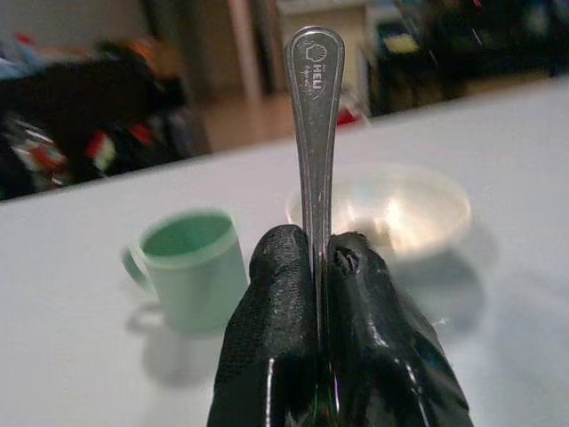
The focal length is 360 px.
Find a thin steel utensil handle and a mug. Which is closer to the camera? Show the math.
Thin steel utensil handle: at (315, 51), depth ≈ 10.8 cm
Mug: at (192, 289), depth ≈ 28.0 cm
Compare the depths: 10.8 < 28.0
Answer: thin steel utensil handle
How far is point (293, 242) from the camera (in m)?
0.081
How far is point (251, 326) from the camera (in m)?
0.062
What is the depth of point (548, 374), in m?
0.242
